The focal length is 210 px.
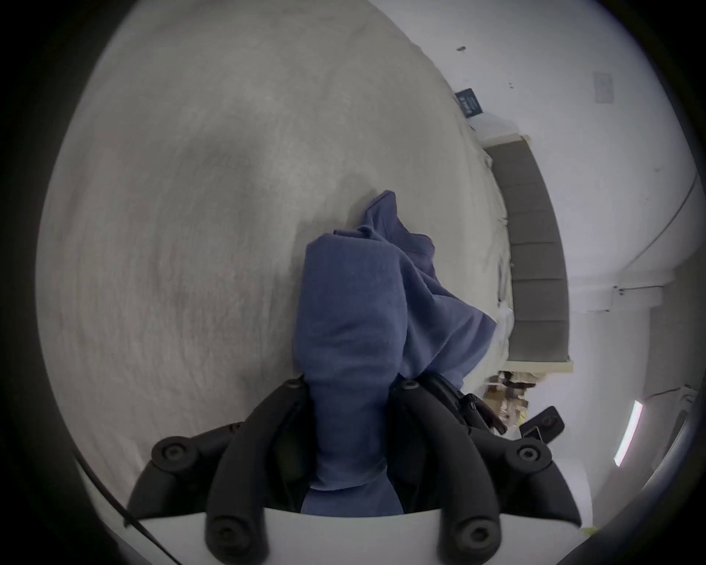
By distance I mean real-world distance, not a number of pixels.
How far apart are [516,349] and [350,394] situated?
876mm

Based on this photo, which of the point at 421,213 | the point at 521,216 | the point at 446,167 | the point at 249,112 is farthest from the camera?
the point at 521,216

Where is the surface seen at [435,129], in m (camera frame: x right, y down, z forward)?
(0.129, -0.242, 0.253)

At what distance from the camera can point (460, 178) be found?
31.9 cm

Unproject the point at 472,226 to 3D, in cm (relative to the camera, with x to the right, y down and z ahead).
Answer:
(22.7, -11.0, 34.9)

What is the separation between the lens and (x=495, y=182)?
0.75 metres

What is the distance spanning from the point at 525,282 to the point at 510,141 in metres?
0.83

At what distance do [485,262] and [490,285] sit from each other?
0.319ft

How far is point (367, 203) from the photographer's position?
0.423ft

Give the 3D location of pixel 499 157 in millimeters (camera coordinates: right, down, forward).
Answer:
(778, -668, 798)

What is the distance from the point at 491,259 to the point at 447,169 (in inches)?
13.87

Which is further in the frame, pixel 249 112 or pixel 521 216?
pixel 521 216

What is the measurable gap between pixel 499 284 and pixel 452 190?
0.51 metres

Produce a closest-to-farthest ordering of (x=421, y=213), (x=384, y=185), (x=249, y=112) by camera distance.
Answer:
(x=249, y=112)
(x=384, y=185)
(x=421, y=213)

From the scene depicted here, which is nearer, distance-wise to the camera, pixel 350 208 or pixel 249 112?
pixel 249 112

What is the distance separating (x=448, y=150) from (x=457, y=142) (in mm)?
142

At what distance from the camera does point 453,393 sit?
0.13 m

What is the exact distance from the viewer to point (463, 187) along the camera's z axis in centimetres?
32.9

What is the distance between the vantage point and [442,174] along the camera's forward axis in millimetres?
245

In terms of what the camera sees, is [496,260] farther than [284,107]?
Yes

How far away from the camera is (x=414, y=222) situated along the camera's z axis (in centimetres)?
17.3

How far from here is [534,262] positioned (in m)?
0.64

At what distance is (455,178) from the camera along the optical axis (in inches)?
11.62
